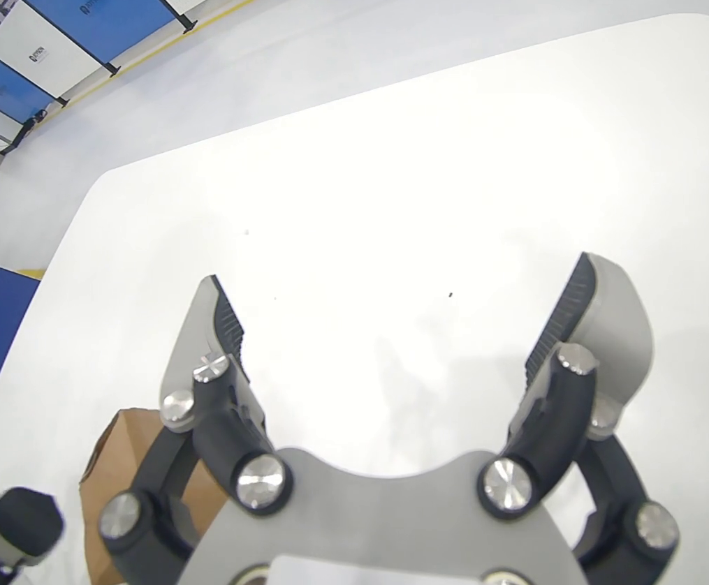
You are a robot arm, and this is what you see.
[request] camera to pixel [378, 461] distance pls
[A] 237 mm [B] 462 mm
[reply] A
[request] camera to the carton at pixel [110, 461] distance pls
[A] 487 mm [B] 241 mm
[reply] B
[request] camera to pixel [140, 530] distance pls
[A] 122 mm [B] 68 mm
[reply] B
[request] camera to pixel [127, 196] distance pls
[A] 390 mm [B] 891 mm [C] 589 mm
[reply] C
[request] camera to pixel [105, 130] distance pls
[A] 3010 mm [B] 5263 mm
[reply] A
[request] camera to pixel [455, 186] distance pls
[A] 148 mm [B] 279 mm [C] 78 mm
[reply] B
